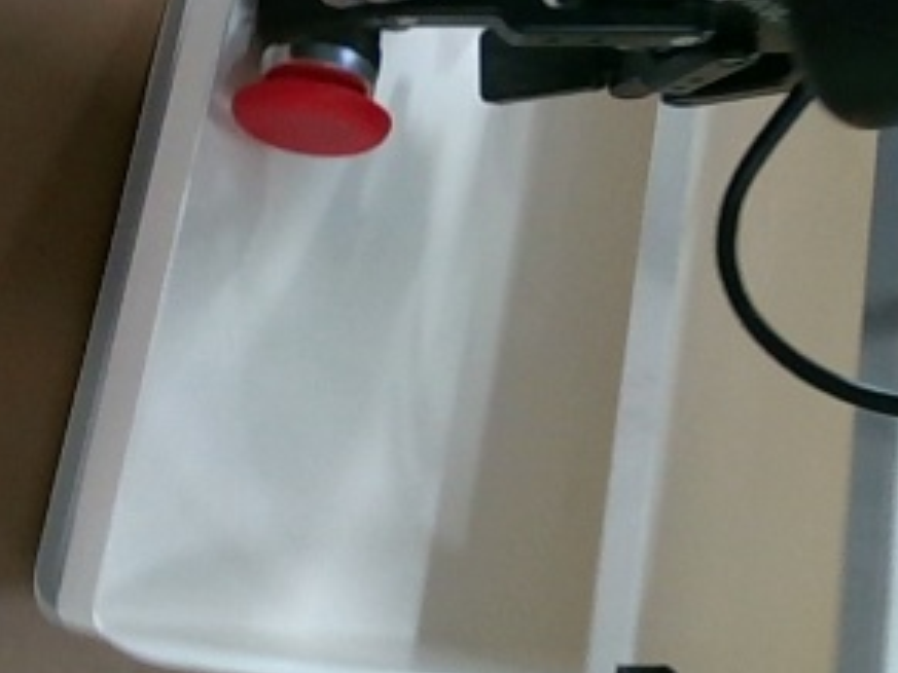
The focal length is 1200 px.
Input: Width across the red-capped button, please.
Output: 38 millimeters.
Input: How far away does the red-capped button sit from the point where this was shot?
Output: 295 millimeters.
